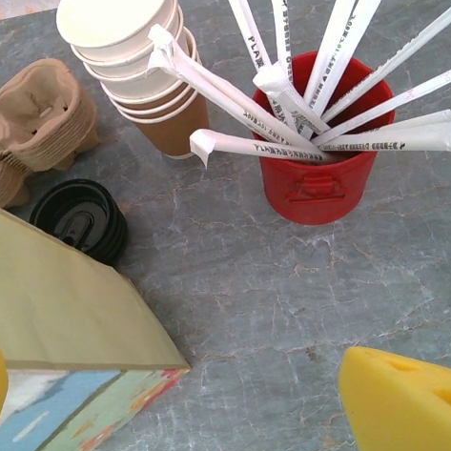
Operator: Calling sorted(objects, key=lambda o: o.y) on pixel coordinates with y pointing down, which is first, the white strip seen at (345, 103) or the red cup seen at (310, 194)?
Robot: the white strip
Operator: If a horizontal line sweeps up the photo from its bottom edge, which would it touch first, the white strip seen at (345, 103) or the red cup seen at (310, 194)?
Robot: the red cup
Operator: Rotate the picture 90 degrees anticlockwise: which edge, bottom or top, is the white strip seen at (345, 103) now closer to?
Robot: top
